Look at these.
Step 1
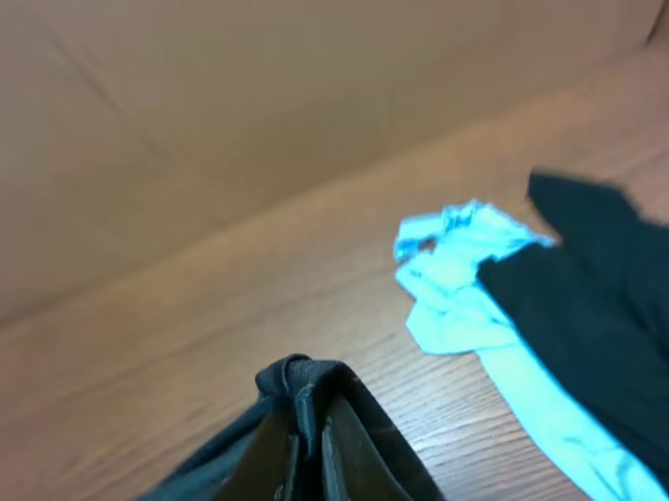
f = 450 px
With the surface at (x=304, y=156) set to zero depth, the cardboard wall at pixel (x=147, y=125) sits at -13 centimetres.
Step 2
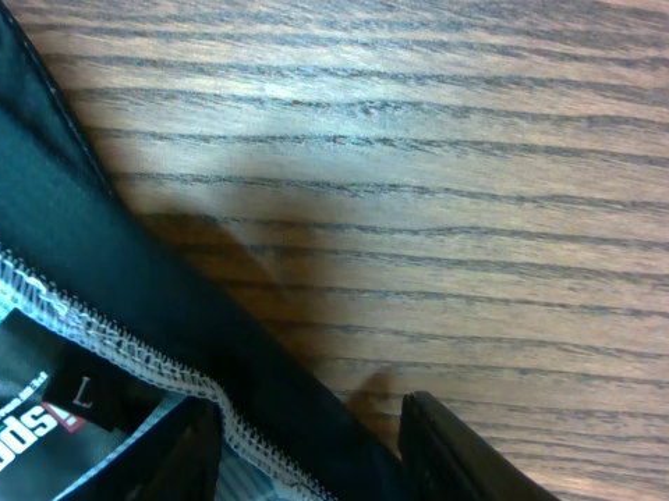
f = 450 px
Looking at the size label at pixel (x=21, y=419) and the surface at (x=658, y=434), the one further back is the surface at (x=658, y=434).
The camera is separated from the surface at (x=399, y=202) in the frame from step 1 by 63 centimetres.
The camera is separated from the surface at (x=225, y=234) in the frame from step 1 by 68 centimetres.
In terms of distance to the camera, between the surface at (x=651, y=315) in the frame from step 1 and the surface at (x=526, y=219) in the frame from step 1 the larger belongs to the surface at (x=526, y=219) in the frame from step 1.
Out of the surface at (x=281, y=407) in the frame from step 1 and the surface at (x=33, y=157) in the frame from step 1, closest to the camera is the surface at (x=281, y=407) in the frame from step 1.
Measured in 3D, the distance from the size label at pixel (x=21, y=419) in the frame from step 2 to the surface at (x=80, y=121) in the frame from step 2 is 7 centimetres.
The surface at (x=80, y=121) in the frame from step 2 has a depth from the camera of 10 centimetres.
